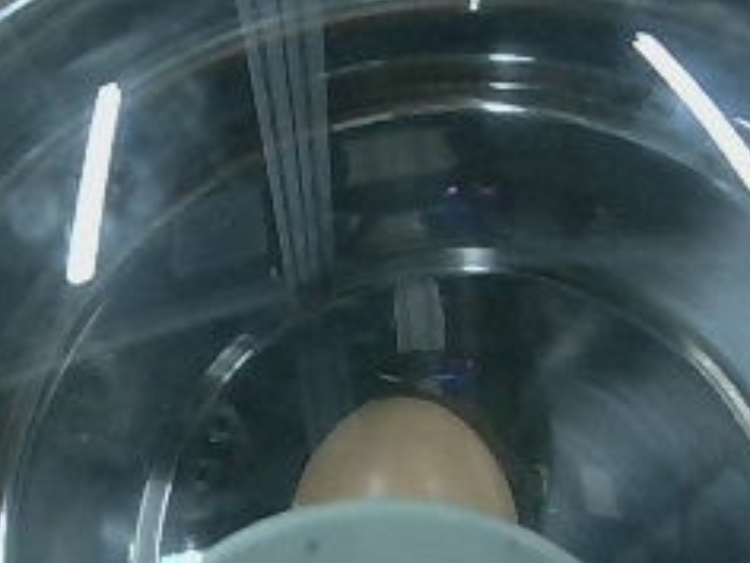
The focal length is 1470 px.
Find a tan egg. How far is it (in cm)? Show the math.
Location: (398, 450)
Edges: (316, 448), (496, 462)
Size in pixels = sqrt((496 - 316)^2 + (462 - 448)^2) = 181 px
Real size: about 3.3 cm
Depth = focal length * real size / size in pixels = 1470 * 3.3 / 181 = 26.8 cm
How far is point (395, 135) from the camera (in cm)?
24.6
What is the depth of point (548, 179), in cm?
25.2
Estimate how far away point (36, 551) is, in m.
0.277
